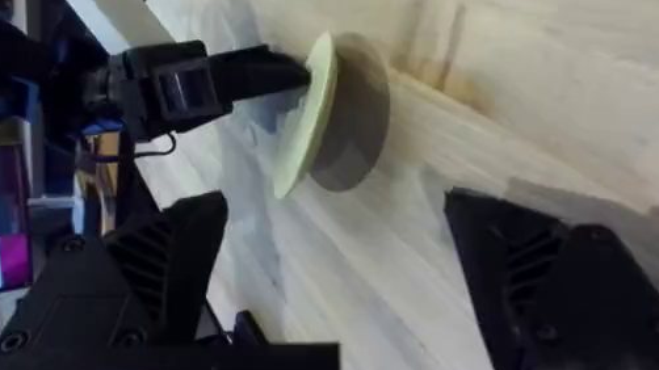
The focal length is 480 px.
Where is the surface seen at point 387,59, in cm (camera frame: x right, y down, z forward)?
(3.5, -7.6, 28.7)

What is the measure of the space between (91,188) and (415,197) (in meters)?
1.475

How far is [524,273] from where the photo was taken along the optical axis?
16.7 cm

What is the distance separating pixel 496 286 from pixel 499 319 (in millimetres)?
11

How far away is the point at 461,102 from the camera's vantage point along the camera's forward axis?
9.64 inches

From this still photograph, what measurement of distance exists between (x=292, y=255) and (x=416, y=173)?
0.165m

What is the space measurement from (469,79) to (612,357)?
0.479 ft

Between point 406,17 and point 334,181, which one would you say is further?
point 334,181

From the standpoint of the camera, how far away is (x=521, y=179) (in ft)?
0.723

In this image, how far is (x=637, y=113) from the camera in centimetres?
17.8

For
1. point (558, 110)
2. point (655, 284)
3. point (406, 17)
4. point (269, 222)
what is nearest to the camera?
point (655, 284)

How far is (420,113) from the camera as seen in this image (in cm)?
26.9

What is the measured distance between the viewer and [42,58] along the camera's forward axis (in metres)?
0.374

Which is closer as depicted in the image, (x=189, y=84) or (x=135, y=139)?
(x=189, y=84)

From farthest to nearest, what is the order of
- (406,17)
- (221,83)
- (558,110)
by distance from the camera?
(221,83)
(406,17)
(558,110)

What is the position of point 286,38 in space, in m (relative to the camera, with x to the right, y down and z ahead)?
(-0.034, -0.118, 0.381)

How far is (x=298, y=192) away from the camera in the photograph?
386mm

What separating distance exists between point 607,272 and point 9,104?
42.0 cm

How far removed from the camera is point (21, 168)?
1611 millimetres

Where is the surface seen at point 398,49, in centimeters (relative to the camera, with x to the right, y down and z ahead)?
(4.0, -8.0, 27.8)

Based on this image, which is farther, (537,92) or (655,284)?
(537,92)

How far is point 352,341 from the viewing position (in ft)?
1.125

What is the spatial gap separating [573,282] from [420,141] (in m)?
0.131
